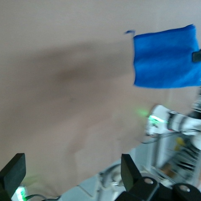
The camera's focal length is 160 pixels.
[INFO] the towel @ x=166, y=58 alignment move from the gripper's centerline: right by 22.3 cm; up by 15.3 cm
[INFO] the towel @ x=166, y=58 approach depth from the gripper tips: 26.6 cm
